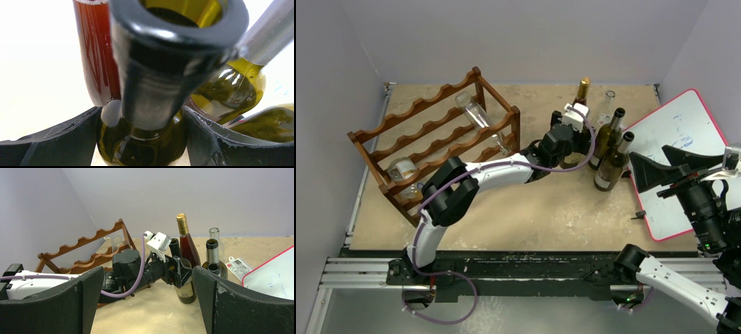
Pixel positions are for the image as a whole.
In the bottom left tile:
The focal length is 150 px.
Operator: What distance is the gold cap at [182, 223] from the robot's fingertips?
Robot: 0.334 metres in a straight line.
